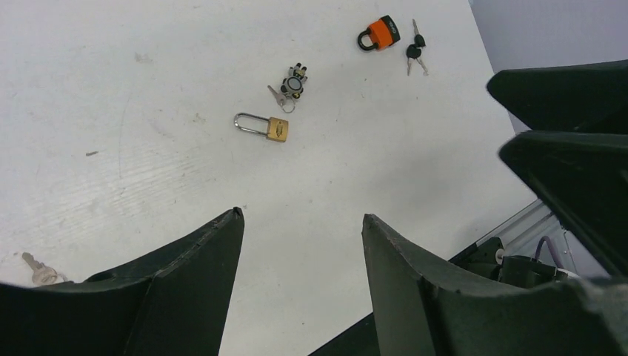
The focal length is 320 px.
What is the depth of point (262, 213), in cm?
43.4
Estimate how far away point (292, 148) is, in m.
0.461
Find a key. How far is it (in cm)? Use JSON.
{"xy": [44, 274], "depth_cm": 33.4}
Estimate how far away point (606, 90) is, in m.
0.170
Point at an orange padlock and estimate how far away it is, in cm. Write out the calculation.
Location: (382, 31)
Edge pixels: (360, 46), (396, 25)
Apparent size = √((396 − 360)² + (46 − 25)²) = 42 px
True size ≈ 7.1 cm
Distance from the camera = focal length × true size ÷ apparent size = 320 × 7.1 ÷ 42 = 54.1 cm
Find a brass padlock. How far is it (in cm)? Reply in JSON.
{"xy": [275, 133], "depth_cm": 44.3}
